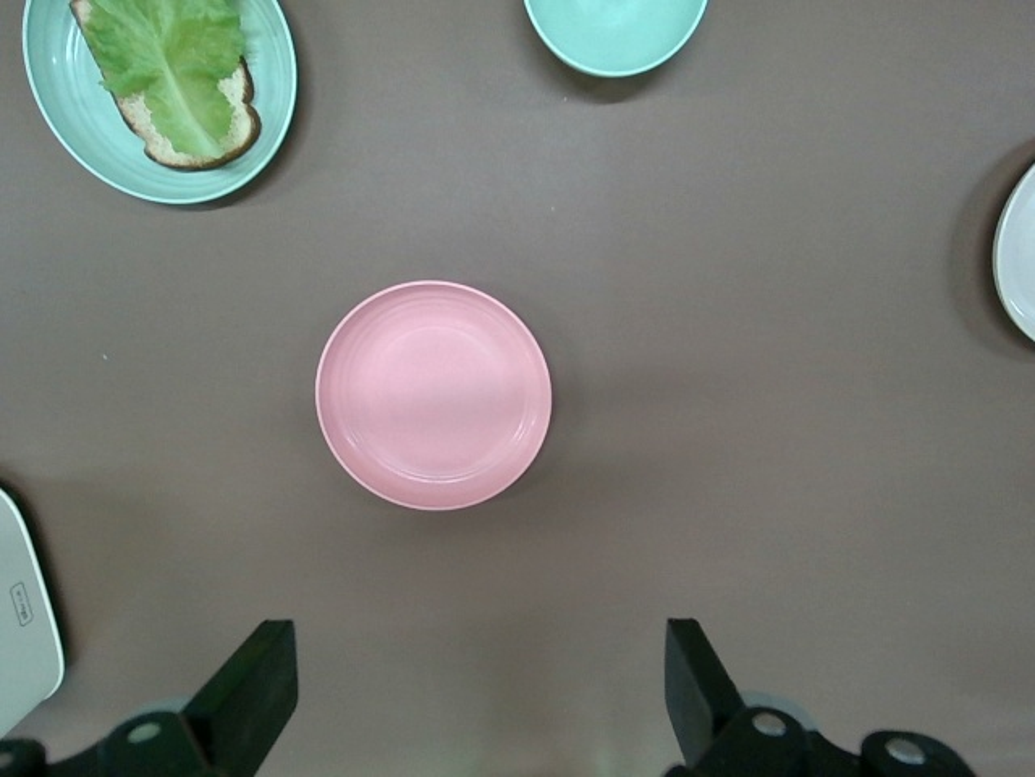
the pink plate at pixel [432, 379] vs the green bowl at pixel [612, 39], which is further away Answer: The pink plate
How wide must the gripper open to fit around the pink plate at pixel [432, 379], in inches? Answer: 7.8 in
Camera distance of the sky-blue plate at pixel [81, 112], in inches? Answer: 19.1 in
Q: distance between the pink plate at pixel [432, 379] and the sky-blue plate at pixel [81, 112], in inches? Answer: 13.5 in
